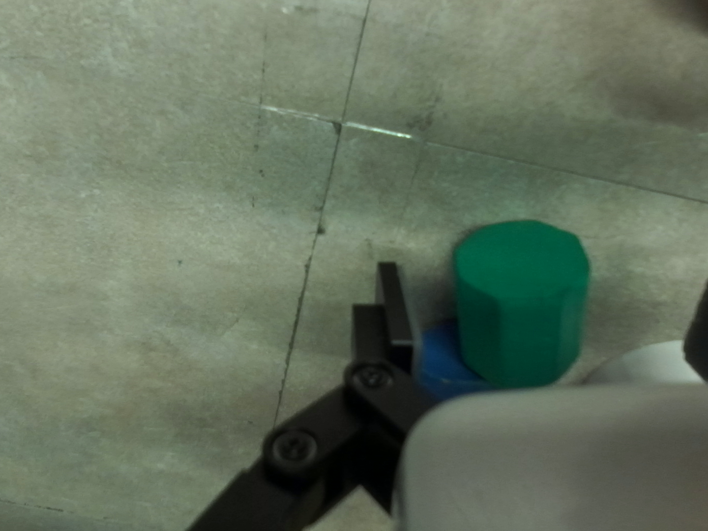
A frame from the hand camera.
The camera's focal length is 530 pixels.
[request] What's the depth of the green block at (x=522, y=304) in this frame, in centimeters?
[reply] 14.9 centimeters
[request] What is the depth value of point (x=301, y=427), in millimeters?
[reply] 100 millimeters
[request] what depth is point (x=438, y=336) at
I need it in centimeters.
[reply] 19.8 centimeters
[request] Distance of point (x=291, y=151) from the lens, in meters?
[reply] 0.162 meters
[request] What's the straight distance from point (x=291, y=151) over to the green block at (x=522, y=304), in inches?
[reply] 3.2 inches
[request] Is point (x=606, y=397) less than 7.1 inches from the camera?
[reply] yes
